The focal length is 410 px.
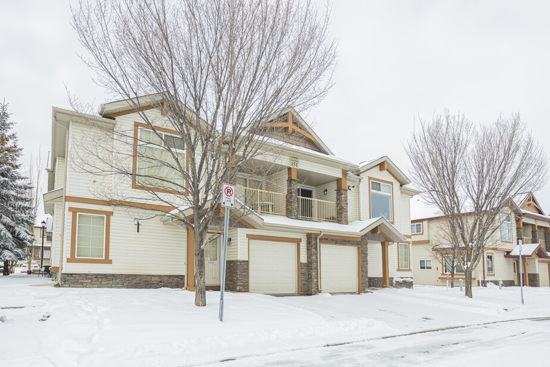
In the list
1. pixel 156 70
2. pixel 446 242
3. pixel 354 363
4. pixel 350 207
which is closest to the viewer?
pixel 354 363

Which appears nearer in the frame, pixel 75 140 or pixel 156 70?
pixel 156 70

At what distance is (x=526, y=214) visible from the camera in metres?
34.7

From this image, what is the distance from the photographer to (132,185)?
583 inches

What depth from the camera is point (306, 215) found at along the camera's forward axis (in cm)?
2096

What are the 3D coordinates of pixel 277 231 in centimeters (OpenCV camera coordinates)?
(12, 202, 1729)

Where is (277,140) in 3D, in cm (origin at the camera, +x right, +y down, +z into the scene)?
(12, -177, 1718)

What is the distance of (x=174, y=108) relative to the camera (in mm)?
10087

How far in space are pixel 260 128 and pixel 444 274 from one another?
2774cm

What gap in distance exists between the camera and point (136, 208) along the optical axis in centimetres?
1499

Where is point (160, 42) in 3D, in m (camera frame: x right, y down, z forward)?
(-2.58, -3.16, 9.32)

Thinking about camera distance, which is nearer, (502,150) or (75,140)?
(75,140)

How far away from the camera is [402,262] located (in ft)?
81.6

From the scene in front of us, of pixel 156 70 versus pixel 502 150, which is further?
pixel 502 150

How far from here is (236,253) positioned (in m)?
15.9

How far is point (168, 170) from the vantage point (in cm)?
1576

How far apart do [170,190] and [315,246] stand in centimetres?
809

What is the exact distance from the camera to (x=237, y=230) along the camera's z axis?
1610 cm

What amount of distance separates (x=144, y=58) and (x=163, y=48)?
1.59ft

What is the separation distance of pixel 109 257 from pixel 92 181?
2.71 metres

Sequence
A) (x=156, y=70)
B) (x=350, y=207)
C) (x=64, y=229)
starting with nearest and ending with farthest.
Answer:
(x=156, y=70) < (x=64, y=229) < (x=350, y=207)

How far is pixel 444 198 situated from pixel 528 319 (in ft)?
20.2

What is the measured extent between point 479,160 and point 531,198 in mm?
23808
